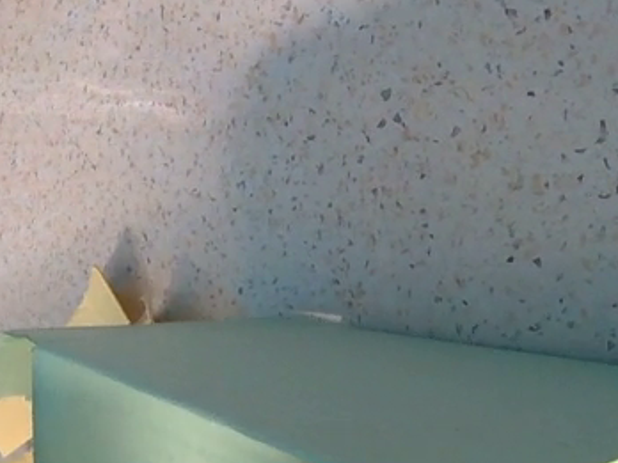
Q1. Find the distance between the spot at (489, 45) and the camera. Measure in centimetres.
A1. About 19.2 centimetres

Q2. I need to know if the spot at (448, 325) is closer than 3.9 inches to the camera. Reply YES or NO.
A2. NO

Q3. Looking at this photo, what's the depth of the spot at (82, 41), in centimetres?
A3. About 37.8 centimetres

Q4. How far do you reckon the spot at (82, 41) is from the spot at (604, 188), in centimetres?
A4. About 29.5 centimetres

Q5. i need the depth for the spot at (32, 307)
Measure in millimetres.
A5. About 479 millimetres

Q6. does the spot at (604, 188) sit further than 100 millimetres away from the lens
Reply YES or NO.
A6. YES

